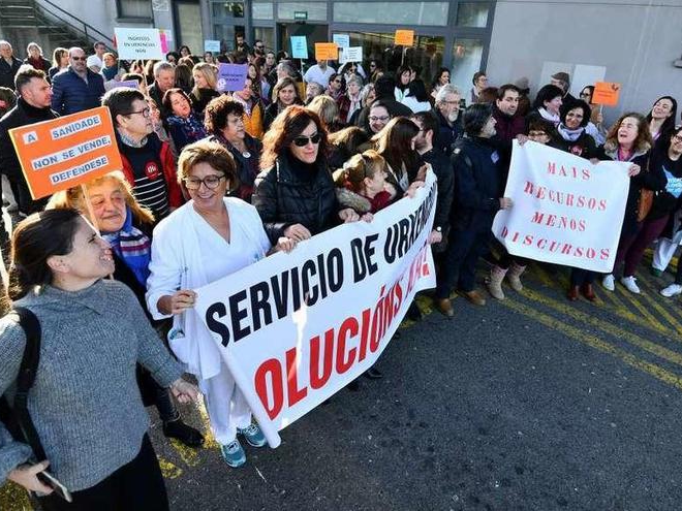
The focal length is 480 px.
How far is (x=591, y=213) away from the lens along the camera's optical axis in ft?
14.8

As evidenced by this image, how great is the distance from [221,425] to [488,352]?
7.58 feet

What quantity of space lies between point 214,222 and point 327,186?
2.79ft

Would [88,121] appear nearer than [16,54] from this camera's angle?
Yes

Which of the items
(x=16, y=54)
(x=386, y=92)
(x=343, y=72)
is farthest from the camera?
(x=16, y=54)

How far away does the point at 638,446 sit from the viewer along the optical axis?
315 cm

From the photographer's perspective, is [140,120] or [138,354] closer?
[138,354]

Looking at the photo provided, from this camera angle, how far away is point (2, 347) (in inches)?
57.7

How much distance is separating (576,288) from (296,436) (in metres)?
3.40

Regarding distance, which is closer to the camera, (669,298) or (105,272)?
(105,272)

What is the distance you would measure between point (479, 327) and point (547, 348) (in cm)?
60

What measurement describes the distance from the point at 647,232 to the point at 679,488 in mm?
3044

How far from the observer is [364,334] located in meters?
3.21

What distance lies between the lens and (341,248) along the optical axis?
2.84 m

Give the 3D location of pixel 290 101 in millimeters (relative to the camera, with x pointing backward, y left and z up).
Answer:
(-5886, 605, 1881)

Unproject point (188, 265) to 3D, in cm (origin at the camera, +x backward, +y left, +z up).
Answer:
(-244, 76, -5)

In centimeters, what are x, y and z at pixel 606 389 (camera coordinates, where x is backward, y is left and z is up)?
(-366, -209, -106)

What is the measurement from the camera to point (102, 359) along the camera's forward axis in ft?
5.54

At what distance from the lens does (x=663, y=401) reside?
11.7 ft

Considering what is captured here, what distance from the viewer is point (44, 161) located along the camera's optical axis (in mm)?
2291

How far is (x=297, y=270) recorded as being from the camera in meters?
2.63

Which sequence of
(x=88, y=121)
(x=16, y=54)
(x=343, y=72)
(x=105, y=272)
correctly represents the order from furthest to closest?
(x=16, y=54), (x=343, y=72), (x=88, y=121), (x=105, y=272)

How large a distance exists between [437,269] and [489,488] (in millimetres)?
2703
